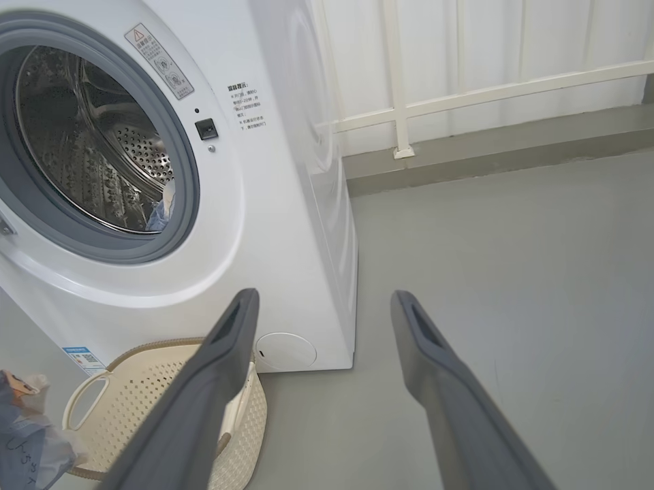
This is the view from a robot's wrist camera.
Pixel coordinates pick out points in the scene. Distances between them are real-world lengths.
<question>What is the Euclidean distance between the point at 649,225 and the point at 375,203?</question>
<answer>68 centimeters</answer>
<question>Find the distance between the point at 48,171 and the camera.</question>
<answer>53 centimeters</answer>
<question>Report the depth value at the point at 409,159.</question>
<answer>117 centimeters</answer>
